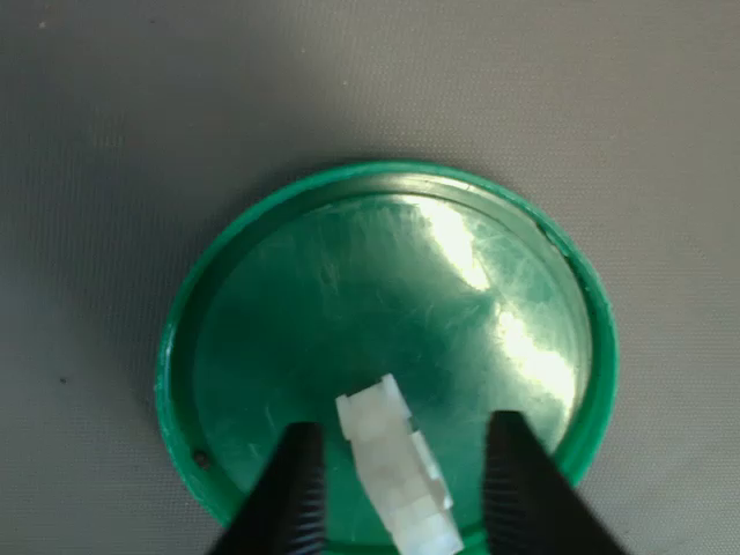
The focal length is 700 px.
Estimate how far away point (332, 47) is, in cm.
11.6
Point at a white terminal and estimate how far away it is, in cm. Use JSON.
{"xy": [374, 411], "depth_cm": 13.1}
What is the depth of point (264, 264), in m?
0.126
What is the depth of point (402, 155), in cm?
12.2
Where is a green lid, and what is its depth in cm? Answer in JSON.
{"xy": [409, 271], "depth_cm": 12.8}
